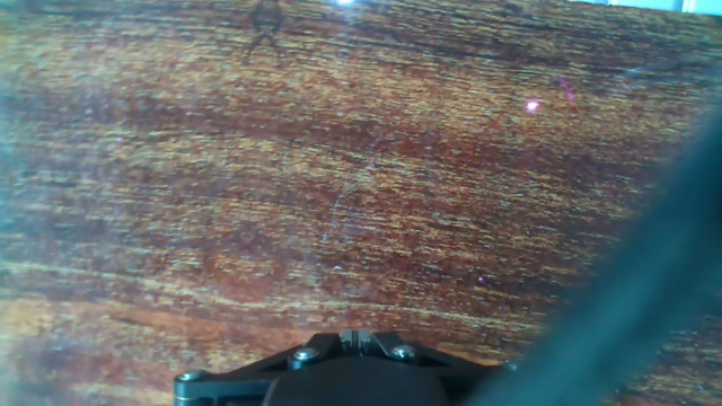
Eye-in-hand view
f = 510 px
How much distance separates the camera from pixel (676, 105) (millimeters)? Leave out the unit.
270

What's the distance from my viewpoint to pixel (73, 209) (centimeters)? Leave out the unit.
29.1

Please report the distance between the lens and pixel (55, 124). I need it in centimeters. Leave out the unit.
28.8

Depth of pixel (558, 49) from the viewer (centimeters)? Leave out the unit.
27.1

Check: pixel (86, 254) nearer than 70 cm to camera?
Yes.

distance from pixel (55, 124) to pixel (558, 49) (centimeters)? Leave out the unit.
27.9

